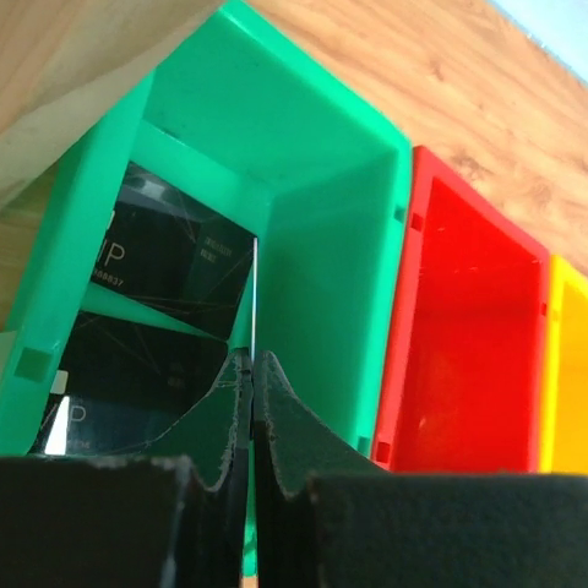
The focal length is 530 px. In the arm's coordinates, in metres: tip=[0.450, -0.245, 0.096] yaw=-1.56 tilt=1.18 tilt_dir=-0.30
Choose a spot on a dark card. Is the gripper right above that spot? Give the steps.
Dark card: at (177, 251)
Spot straight below the gripper: (133, 370)
Gap right in the image: about 0.017 m
Gap up in the image: about 0.051 m
Image right, in the arm's axes = (cos(yaw), sin(yaw)) = (cos(-1.56), sin(-1.56)) = (0.011, -1.000)
Image up, in the arm's axes = (-sin(yaw), cos(yaw)) = (1.000, 0.011)
Move = gap right * image right + gap up * image up = 0.017 * (0.011, -1.000) + 0.051 * (1.000, 0.011) = (0.051, -0.016) m
Goal = tip + move = (0.450, -0.245) + (0.051, -0.016) = (0.501, -0.261) m
Length of the move = sqrt(0.051^2 + (-0.016)^2) = 0.053 m
Lined up (within 0.02 m)? 0.053 >= 0.02, so no
